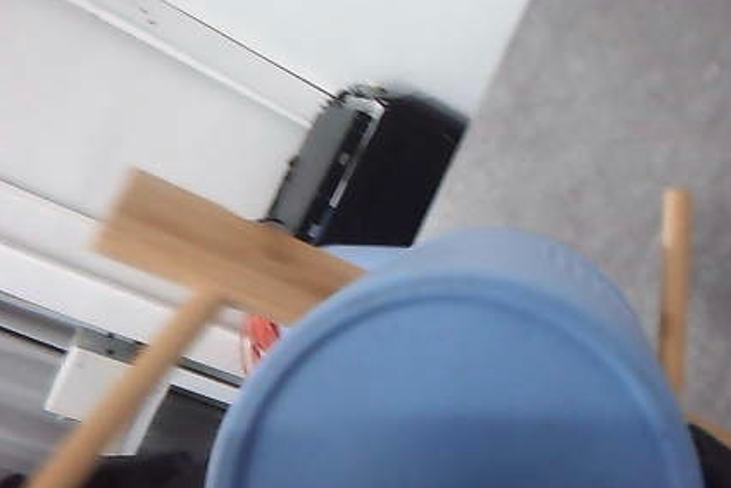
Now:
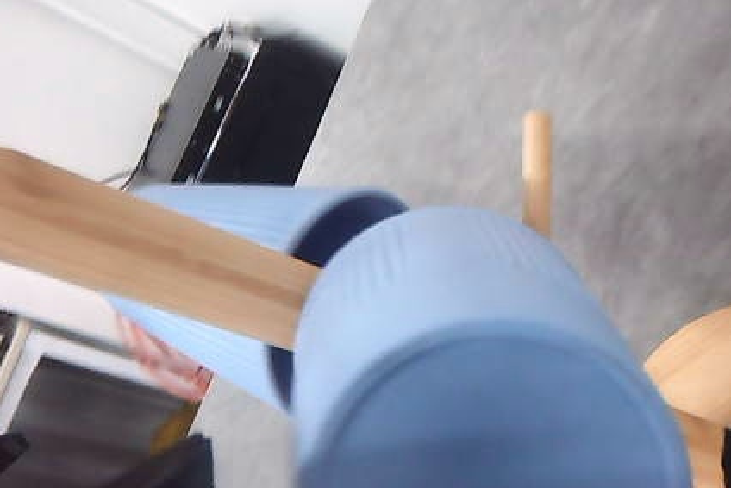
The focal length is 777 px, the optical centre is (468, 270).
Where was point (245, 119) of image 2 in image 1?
[369, 173]
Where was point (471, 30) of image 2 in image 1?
[595, 98]
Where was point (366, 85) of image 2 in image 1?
[489, 146]
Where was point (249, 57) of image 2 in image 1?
[374, 116]
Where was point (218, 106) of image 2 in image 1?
[343, 160]
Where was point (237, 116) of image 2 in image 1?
[361, 170]
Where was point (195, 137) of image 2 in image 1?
[321, 189]
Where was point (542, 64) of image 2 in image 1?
[665, 132]
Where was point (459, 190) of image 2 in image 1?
[581, 248]
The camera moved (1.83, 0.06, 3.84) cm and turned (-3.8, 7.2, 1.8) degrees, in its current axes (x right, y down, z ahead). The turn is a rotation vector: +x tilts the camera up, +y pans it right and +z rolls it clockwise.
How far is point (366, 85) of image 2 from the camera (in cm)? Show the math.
Match in image 1: (489, 146)
Lens distortion: small
Corrected for the turn = (489, 146) rotated by (3.8, -7.2, -1.8) degrees = (386, 93)
Shift in x = 386 − 366 = 20 px
Pixels from centre = 386 − 468 = -82 px
Depth = (focal length × move right − pixels from centre × move ahead) / shift = (777 × 1.83 − (-82) × 3.84) / 20 = (1421.91 − (-314.88)) / 20 = 1736.79 / 20 = 86.8 cm
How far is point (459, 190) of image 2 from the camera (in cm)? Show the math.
Match in image 1: (581, 248)
Lens distortion: small
Corrected for the turn = (581, 248) rotated by (3.8, -7.2, -1.8) degrees = (481, 195)
Shift in x = 481 − 459 = 22 px
Pixels from centre = 481 − 468 = 13 px
Depth = (focal length × move right − pixels from centre × move ahead) / shift = (777 × 1.83 − 13 × 3.84) / 22 = (1421.91 − 49.92) / 22 = 1371.99 / 22 = 62.4 cm
